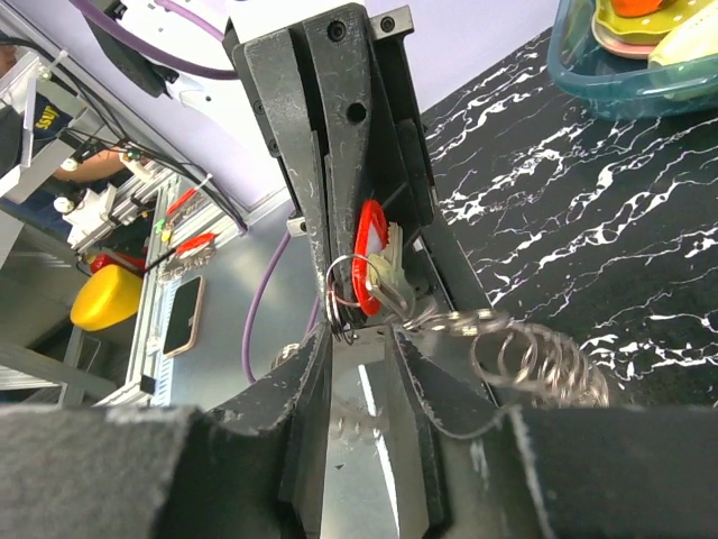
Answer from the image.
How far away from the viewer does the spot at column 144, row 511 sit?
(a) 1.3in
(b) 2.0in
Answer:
a
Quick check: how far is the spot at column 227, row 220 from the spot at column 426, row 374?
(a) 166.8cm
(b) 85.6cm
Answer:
b
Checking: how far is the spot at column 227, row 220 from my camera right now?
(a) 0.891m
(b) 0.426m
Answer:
a
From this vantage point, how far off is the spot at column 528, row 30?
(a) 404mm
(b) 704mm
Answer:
b
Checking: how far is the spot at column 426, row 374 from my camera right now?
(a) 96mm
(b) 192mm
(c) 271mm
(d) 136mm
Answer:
a
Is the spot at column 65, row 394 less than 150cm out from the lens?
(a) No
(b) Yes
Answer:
a
